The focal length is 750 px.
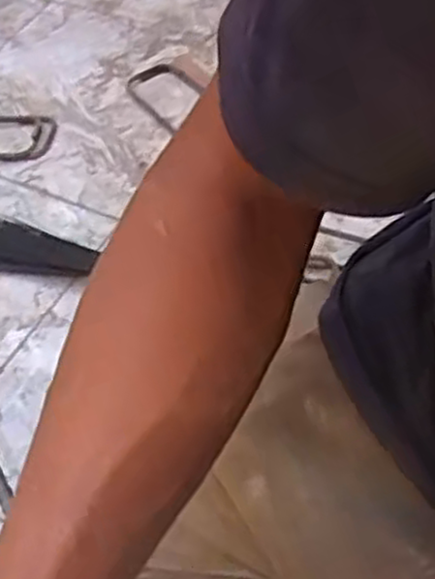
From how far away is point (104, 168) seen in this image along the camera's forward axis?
3.363ft

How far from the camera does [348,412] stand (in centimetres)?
49.8

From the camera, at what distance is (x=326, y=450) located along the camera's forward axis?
1.607 ft

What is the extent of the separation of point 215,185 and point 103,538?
0.140 m

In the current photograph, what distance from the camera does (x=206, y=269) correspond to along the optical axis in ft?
0.938

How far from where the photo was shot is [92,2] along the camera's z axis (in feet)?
4.262

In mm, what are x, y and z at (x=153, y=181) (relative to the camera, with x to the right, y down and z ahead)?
(-25, -42, 296)

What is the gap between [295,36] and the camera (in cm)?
23.2

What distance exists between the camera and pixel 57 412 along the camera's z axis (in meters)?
0.283

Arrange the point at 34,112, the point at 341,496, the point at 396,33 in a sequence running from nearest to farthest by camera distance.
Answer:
the point at 396,33, the point at 341,496, the point at 34,112

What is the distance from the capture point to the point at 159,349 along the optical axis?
0.280m

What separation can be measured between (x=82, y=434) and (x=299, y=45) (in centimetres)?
15.5

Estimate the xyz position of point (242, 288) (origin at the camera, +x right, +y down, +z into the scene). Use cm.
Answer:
(1.0, 0.0, 29.5)

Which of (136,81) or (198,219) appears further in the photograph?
(136,81)

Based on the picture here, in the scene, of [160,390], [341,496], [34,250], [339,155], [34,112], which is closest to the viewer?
[339,155]

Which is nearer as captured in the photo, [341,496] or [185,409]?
[185,409]

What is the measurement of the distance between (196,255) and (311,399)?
9.48 inches

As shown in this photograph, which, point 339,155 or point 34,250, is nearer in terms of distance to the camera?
point 339,155

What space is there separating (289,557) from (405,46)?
339 mm

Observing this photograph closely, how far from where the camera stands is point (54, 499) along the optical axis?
0.275m

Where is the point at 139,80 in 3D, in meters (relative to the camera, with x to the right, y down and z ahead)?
(-0.119, -0.315, 1.140)

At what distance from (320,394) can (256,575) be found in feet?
0.498

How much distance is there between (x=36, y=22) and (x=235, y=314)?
1.113 meters
